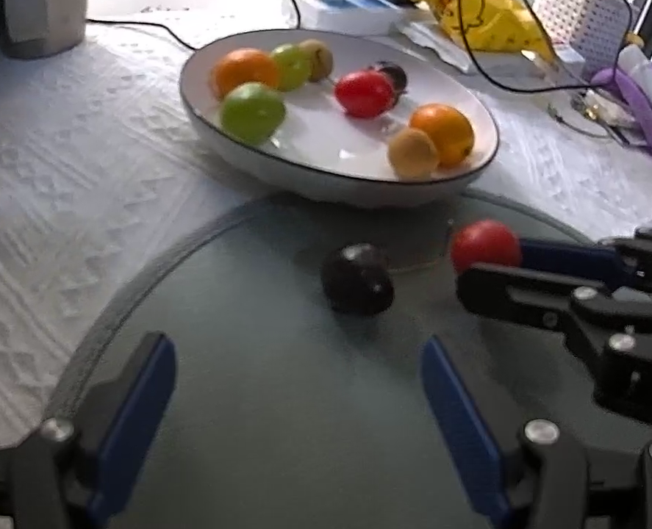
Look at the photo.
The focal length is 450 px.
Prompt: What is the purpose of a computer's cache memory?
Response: Cache memory stores frequently used data so that the processor can access it more quickly.

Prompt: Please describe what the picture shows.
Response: The picture shows a white bowl with a dark rim holding colourful round fruit-like items on a white patterned cloth, with a dark round item and a red one near a round grey surface in front of it, and black and blue gripper fingers in the foreground.

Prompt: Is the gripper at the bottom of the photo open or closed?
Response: The gripper is open.

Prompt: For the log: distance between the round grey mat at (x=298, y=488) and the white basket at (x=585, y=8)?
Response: Roughly 0.51 meters.

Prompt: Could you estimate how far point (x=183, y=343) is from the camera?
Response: I'd estimate 0.14 meters.

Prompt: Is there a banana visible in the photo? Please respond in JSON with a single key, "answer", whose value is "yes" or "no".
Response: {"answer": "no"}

